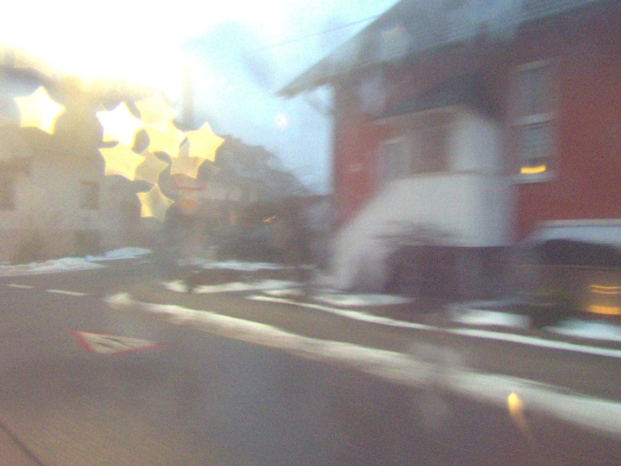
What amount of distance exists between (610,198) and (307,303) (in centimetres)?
576

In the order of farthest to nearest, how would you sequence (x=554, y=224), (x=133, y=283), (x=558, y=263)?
1. (x=133, y=283)
2. (x=554, y=224)
3. (x=558, y=263)

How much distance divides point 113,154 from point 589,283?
2483 cm

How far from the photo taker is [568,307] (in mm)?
6147

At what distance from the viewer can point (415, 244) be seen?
8270 millimetres

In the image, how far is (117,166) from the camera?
90.5ft

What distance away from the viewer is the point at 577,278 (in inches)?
333

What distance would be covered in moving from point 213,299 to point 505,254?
6.00m

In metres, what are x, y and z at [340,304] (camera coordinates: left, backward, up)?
(-0.57, -9.08, -1.28)

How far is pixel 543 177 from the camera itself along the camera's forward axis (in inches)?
353

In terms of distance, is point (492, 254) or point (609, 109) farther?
point (492, 254)

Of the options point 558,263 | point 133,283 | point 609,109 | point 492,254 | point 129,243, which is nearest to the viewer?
point 558,263

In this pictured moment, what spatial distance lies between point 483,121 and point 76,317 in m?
8.36

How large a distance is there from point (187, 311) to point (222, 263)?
3.66 m

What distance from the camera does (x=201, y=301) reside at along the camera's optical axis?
10303mm

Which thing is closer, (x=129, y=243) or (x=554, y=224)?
(x=554, y=224)

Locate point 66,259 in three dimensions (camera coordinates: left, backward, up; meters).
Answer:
(9.49, -20.28, -1.02)

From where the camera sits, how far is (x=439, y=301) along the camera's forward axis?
28.1ft

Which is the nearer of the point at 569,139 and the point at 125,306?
the point at 569,139

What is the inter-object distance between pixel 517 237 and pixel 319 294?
403 centimetres

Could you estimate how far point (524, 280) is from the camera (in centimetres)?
919

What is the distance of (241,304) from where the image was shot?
386 inches

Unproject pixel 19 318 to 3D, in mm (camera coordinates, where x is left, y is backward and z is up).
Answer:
(5387, -9740, -1562)
